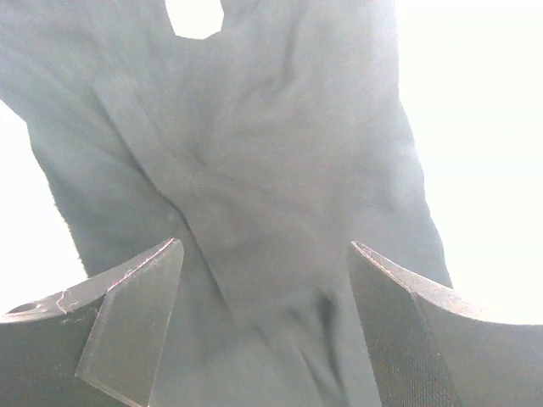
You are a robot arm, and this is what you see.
Query: does the camera sit more than 0.4m from the spot at pixel column 452, row 157
A: No
B: Yes
Result: A: No
Query: Need the closer of the spot at pixel column 47, row 15 and the spot at pixel column 418, row 373 to the camera.
A: the spot at pixel column 418, row 373
B: the spot at pixel column 47, row 15
Result: A: the spot at pixel column 418, row 373
Query: Seen from the camera, which is farther off, the spot at pixel column 60, row 223 or the spot at pixel column 475, row 183?
A: the spot at pixel column 475, row 183
B: the spot at pixel column 60, row 223
Result: A: the spot at pixel column 475, row 183
